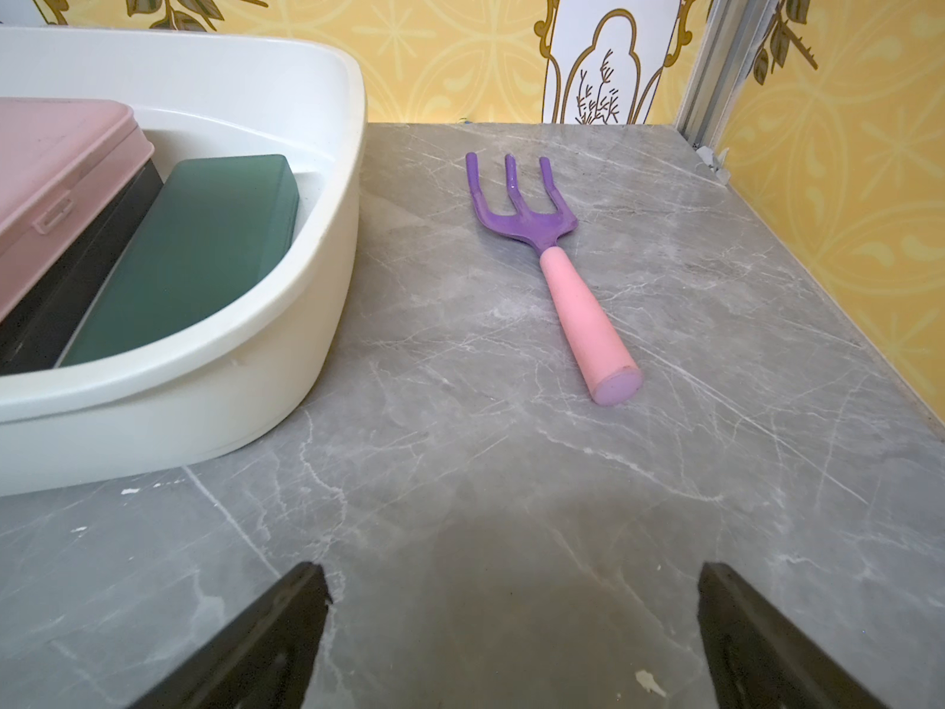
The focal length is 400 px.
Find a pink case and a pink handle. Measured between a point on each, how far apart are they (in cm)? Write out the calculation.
Pink case: pixel (30, 163), depth ≈ 19.7 cm
Pink handle: pixel (609, 370), depth ≈ 19.1 cm
Gap across the image ≈ 30.0 cm
Depth gap = 19.7 - 19.1 = 0.6 cm
Total distance = √(gap across the image² + depth gap²) = √(30.0² + 0.6²) = 30.0 cm
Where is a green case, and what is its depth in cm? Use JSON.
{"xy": [211, 240], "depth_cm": 21.7}
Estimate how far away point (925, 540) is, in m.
0.175
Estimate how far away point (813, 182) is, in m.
0.346
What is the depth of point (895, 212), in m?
0.286
